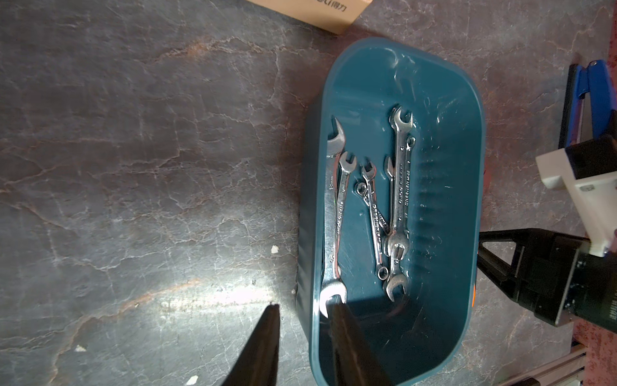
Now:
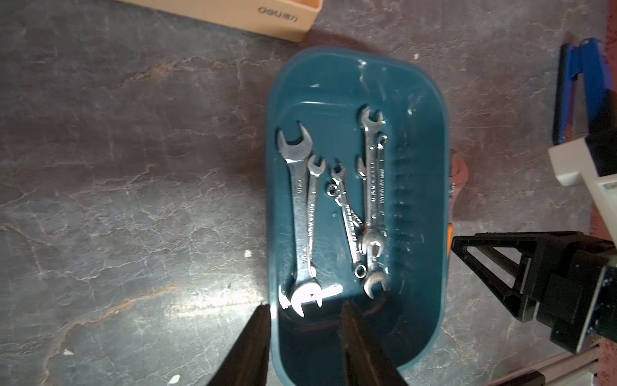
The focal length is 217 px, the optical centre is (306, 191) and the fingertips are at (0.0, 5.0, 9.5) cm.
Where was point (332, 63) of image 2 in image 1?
[376, 58]
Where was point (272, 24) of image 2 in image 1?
[317, 11]
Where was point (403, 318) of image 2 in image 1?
[421, 322]
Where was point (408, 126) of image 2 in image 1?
[435, 129]
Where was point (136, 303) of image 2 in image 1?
[157, 297]
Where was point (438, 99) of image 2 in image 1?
[477, 102]
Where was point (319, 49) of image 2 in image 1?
[373, 41]
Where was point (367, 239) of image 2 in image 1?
[392, 241]
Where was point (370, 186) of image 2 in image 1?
[399, 187]
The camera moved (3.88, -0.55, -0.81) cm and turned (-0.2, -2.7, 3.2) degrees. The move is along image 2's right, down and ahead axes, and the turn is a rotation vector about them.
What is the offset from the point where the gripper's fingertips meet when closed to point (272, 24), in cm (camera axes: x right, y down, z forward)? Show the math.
Match in image 1: (317, 11)
Lens distortion: small
Without the rotation = (317, 11) rotated by (0.2, 2.7, -3.2) degrees = (317, 9)
Parallax in x = 317 - 272 = 45 px
Pixels from centre = 317 - 306 = 11 px
Depth = (focal length * move right - pixels from centre * move ahead) / parallax = (217 * 3.88 - 11 * (-0.81)) / 45 = (841.96 - (-8.91)) / 45 = 850.87 / 45 = 18.9 cm
Right of the camera ~ -3.0 cm
Down from the camera ~ -13.7 cm
Offset = (right, down, depth) - fingertips = (-3.0, -13.7, 18.9) - (0.0, 5.0, 9.5) = (-3.0, -18.7, 9.4) cm
Between the fingers? no
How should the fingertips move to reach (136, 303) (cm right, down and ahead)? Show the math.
Match in image 1: (157, 297)
Lens distortion: small
Without the rotation = (157, 297) rotated by (0.2, 2.7, -3.2) degrees = (178, 301)
Parallax in x = 178 - 136 = 42 px
Pixels from centre = 178 - 306 = -128 px
Depth = (focal length * move right - pixels from centre * move ahead) / parallax = (217 * 3.88 - (-128) * (-0.81)) / 42 = (841.96 - 103.68) / 42 = 738.28 / 42 = 17.6 cm
Right of the camera ~ -13.9 cm
Down from the camera ~ 8.6 cm
Offset = (right, down, depth) - fingertips = (-13.9, 8.6, 17.6) - (0.0, 5.0, 9.5) = (-13.9, 3.6, 8.1) cm
Between the fingers? no
